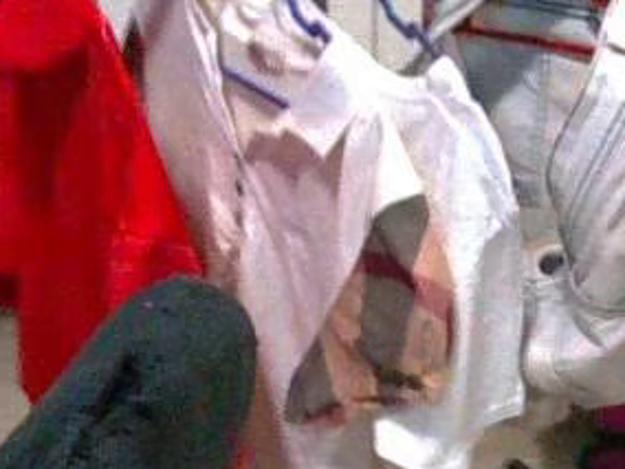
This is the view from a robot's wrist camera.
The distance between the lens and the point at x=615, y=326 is 21.4 inches.
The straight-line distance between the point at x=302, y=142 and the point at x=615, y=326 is 8.9 inches.
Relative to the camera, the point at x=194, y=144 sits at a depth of 24.5 inches.
